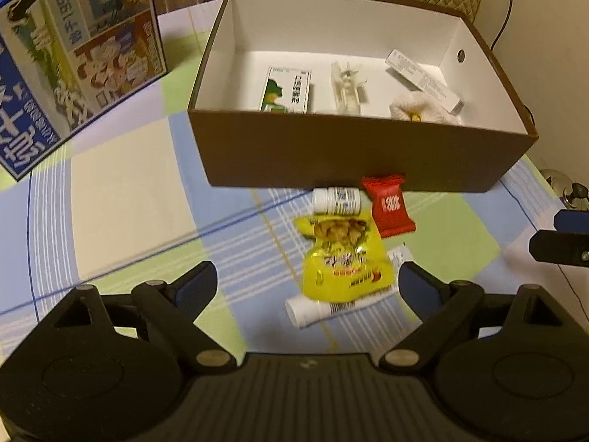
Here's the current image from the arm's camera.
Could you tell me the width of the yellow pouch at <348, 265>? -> 7.4 cm.
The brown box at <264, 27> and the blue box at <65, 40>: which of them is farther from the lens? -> The brown box.
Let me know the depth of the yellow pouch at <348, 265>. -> 28.3 cm.
